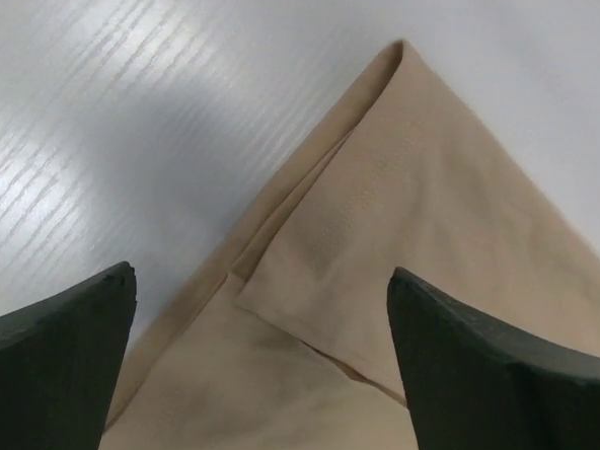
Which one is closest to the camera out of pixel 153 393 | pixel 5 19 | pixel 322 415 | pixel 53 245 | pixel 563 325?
pixel 5 19

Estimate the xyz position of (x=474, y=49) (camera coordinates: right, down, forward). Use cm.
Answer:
(7.9, -8.0, 20.0)

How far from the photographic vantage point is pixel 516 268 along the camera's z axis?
0.783 ft

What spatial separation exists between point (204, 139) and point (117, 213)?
0.046 meters

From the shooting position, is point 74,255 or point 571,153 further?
point 571,153

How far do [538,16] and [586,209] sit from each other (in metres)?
0.106

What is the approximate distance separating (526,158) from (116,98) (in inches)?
7.63

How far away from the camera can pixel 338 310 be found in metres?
0.212

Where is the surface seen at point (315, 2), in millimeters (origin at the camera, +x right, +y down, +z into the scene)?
(6, -89, 174)

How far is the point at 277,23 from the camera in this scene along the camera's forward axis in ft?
0.565

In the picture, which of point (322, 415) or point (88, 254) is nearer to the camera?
point (88, 254)

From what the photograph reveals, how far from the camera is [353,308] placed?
0.214m

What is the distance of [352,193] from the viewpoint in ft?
0.651

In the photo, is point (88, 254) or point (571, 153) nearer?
point (88, 254)

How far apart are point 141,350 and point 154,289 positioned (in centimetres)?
2.8

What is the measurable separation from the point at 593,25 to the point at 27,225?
0.270 meters

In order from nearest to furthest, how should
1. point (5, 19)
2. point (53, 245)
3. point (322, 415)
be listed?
point (5, 19) → point (53, 245) → point (322, 415)

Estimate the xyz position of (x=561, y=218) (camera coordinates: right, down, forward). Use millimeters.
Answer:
(140, -4, 239)

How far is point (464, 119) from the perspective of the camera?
206mm

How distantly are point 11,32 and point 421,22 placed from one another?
160 mm

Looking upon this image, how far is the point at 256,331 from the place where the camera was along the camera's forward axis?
201 mm

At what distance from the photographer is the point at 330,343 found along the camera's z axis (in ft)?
0.706

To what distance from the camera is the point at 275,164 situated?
0.186 metres
